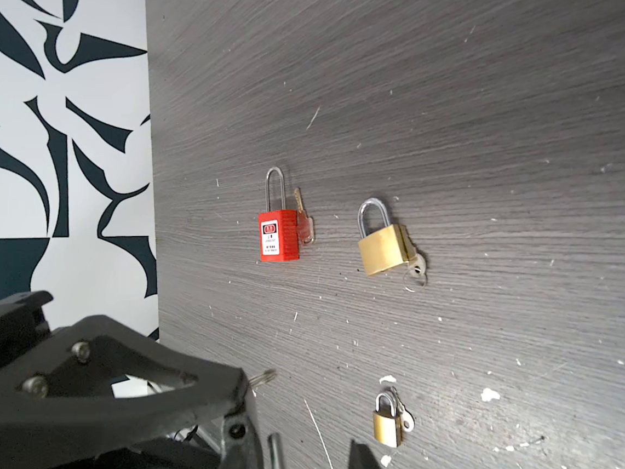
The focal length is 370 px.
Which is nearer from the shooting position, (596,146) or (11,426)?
(11,426)

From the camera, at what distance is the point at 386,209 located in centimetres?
27.7

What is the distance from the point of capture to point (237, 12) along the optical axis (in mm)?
426

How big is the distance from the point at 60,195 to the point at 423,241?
633 mm

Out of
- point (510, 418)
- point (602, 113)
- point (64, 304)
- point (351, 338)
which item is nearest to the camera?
point (602, 113)

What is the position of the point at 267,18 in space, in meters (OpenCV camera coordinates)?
(-0.047, -0.205, 0.384)

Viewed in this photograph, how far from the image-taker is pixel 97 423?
0.10 meters

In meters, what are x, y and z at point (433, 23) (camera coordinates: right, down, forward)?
(0.078, -0.127, 0.247)

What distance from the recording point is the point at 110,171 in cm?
67.4

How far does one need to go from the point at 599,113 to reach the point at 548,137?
2.2 cm

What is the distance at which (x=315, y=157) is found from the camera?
0.34 metres

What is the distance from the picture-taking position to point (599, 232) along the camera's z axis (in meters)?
0.18

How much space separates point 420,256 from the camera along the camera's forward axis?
9.91 inches

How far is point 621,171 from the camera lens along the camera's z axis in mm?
178

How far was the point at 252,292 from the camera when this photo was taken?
421 mm

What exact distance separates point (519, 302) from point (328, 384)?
180mm

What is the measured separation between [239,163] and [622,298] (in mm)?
361

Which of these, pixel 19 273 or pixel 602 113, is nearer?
pixel 602 113

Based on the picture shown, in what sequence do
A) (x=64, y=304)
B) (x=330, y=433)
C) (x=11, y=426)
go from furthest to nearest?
1. (x=64, y=304)
2. (x=330, y=433)
3. (x=11, y=426)

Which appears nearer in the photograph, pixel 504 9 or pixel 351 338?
pixel 504 9

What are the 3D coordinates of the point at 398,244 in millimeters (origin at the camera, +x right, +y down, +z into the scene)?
(59, 7, 259)

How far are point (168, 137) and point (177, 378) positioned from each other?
1.765 feet

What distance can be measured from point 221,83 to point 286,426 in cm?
38.2
